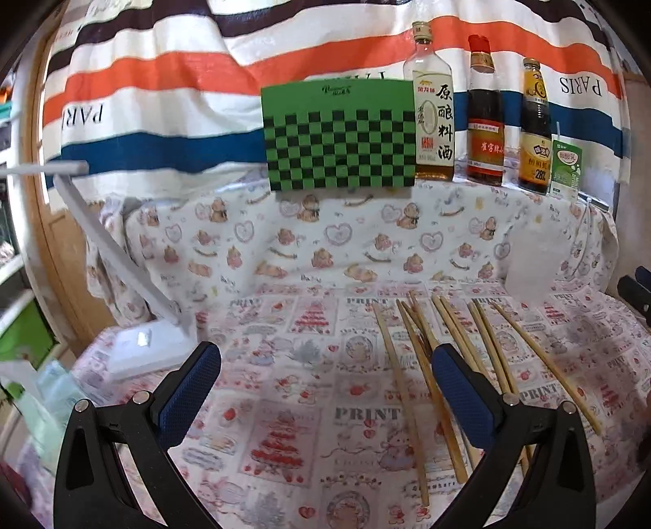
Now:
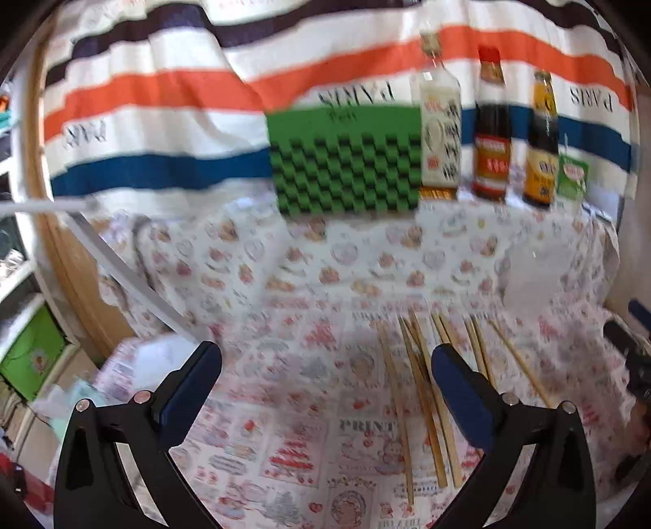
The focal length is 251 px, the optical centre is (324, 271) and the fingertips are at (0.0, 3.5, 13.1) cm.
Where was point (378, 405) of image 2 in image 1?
[379, 390]
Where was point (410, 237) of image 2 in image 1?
[406, 216]
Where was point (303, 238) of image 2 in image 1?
[295, 219]
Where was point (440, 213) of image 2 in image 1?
[437, 192]
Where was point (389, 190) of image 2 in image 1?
[384, 165]
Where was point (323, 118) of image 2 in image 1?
[317, 92]
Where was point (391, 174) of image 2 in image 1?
[386, 149]
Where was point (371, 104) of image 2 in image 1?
[365, 79]
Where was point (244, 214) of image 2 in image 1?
[235, 194]
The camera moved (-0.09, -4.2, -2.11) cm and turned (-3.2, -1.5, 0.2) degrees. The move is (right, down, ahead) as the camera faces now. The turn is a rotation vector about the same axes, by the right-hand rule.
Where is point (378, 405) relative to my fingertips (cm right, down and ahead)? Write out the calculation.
In image 1: (379, 390)
Lens distortion: too large to triangulate
Estimated depth: about 22.3 cm
Right of the camera: about 5.5 cm
Down from the camera: about 13.5 cm
From the fingertips = (right, down, depth) - fingertips = (5.5, 13.5, 22.3) - (0.0, 3.5, 13.1) = (5.5, 10.0, 9.2) cm
Between the fingers? no
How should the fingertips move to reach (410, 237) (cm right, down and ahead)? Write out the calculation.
In image 1: (406, 216)
Lens distortion: small
With the camera's turn undone = (406, 216) rotated by (3.2, 1.5, -0.2) degrees = (414, 200)
Shift in y = 200 - 237 = -37 px
Pixels from centre = 200 - 271 = -71 px
Depth = (focal length * move down - pixels from centre * move ahead) / shift = (251 * (-4.2) - (-71) * (-2.11)) / (-37) = (-1054.2 - 149.81) / (-37) = -1204.01 / (-37) = 32.5 cm
Right of the camera: about 11.8 cm
Down from the camera: about -4.7 cm
From the fingertips = (right, down, depth) - fingertips = (11.8, -4.7, 32.5) - (0.0, 3.5, 13.1) = (11.8, -8.2, 19.4) cm
Between the fingers? no
